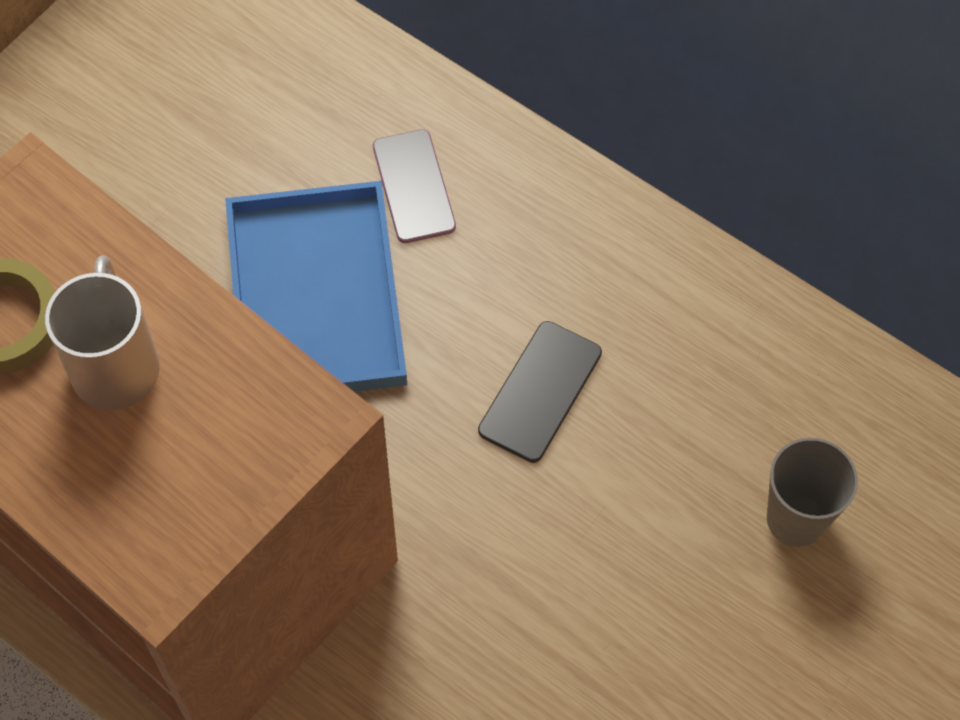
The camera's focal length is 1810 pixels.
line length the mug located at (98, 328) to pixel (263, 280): 47 centimeters
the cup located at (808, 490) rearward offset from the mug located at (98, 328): 33 centimeters
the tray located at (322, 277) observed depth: 204 centimeters
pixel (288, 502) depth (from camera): 153 centimeters
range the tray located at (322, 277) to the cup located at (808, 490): 59 centimeters
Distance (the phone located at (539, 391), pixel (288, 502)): 51 centimeters
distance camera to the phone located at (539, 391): 198 centimeters
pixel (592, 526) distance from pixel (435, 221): 41 centimeters
